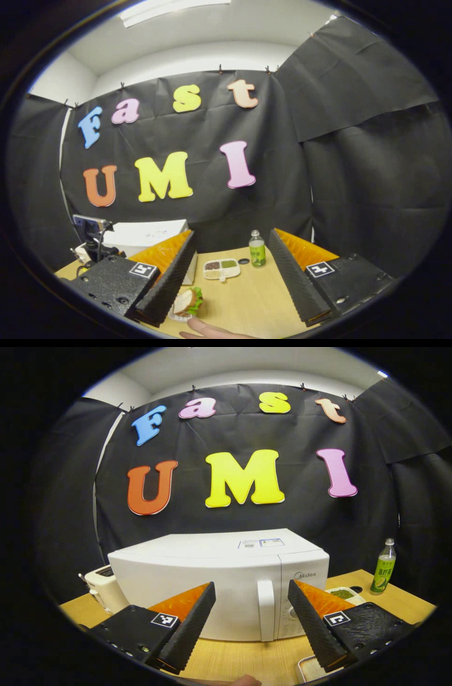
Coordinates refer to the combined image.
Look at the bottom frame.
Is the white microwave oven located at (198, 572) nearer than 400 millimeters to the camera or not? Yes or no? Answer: Yes.
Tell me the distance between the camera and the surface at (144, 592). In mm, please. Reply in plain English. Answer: The depth of the surface at (144, 592) is 216 millimeters.
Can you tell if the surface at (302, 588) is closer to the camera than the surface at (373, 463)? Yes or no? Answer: Yes.
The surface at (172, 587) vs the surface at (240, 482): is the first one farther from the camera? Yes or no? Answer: No.
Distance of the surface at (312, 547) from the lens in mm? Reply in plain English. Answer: The surface at (312, 547) sits 209 millimeters from the camera.
